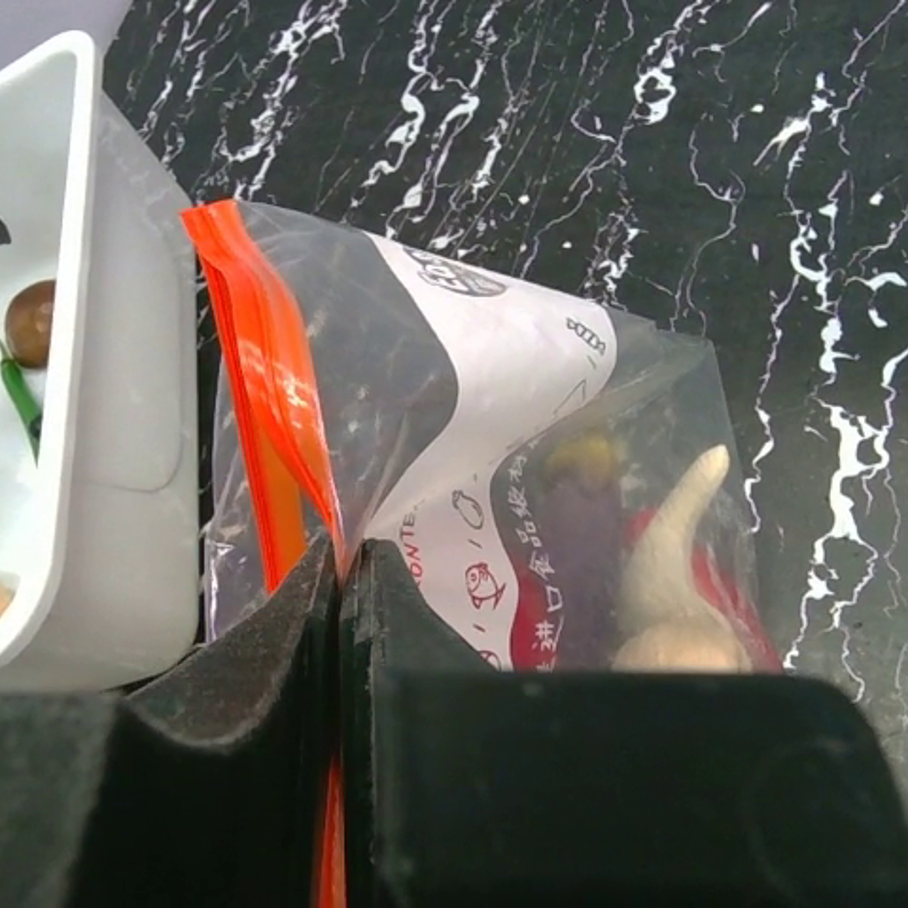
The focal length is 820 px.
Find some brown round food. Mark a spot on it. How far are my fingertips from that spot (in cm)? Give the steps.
Where the fingertips would meet: pixel (344, 557), depth ≈ 14.9 cm
Brown round food: pixel (31, 307), depth ≈ 62.5 cm
Ahead = object depth - fingertip depth = 62.5 - 14.9 = 47.6 cm
Right of the fingertips ≈ -26.7 cm
Down from the fingertips ≈ -13.6 cm
Straight-line distance = sqrt(ahead^2 + right^2 + down^2) = sqrt(47.6^2 + (-26.7)^2 + (-13.6)^2) = 56.2 cm
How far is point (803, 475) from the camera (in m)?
0.364
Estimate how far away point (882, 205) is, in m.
0.396
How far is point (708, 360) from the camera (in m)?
0.402
